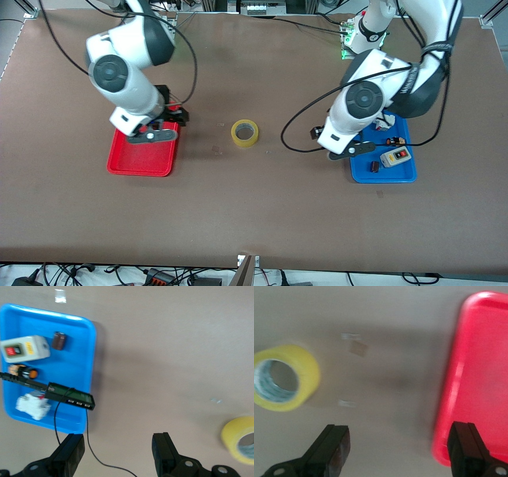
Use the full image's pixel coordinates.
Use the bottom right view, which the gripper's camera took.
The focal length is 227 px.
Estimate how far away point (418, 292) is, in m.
0.384
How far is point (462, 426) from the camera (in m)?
0.172
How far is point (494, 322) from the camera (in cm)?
39.8
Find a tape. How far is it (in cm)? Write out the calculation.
Position in the image: (305, 381)
Opposite edges: (271, 348), (291, 409)
Span in pixels = sqrt((291 - 271)^2 + (409 - 348)^2) = 64 px
Actual span ≈ 10.8 cm
Distance from the camera = focal length * actual span / span in pixels = 227 * 10.8 / 64 = 38.3 cm
